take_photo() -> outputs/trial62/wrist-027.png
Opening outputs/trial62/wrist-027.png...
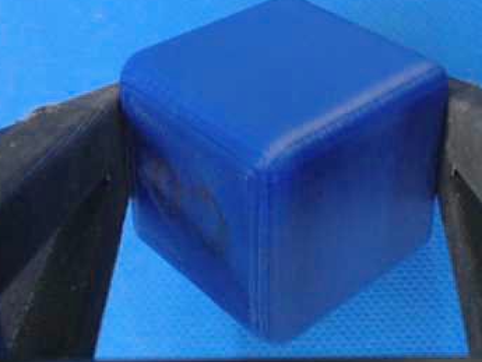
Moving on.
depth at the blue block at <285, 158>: 12.4 centimetres.
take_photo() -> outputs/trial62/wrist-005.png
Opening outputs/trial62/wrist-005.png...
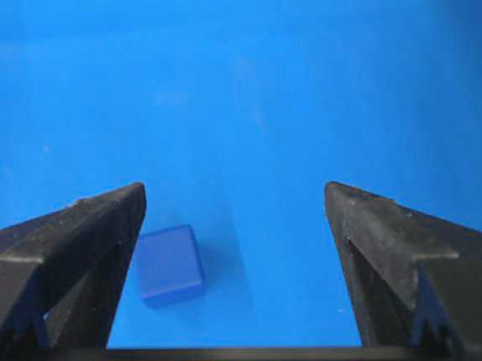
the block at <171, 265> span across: 3.9 centimetres.
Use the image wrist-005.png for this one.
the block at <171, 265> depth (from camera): 33.3 centimetres.
